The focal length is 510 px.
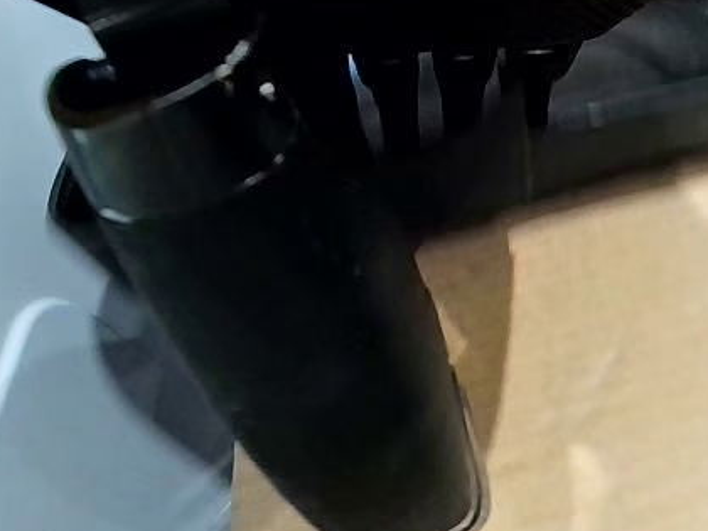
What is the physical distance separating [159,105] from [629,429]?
110 millimetres

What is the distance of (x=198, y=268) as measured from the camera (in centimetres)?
6.1

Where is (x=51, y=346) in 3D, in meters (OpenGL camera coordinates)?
(-0.128, -0.034, -0.239)

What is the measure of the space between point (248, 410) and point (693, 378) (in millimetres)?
98

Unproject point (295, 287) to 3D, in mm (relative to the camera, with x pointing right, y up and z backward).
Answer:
(-7, -3, -65)

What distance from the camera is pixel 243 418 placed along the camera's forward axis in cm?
7.8

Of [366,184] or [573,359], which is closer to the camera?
[366,184]

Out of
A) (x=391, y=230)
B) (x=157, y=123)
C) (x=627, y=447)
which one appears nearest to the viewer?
(x=157, y=123)

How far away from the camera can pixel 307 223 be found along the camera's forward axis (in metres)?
0.06

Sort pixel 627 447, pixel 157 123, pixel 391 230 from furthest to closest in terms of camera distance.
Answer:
pixel 627 447, pixel 391 230, pixel 157 123

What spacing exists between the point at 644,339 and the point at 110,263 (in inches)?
6.47

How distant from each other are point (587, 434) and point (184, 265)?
94 millimetres

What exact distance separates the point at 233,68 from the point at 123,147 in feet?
0.04

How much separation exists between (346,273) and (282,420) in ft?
0.08

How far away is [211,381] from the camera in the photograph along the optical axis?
0.245 feet

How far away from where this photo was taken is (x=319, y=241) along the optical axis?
0.06 m

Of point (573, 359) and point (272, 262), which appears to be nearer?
point (272, 262)

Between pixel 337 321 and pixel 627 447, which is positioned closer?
pixel 337 321

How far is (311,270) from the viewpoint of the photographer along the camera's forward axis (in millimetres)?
65

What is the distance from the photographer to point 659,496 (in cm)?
10.0

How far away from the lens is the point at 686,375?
110 mm

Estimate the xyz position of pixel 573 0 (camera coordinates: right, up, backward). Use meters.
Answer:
(0.026, 0.031, -0.055)

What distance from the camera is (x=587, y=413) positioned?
11.2cm
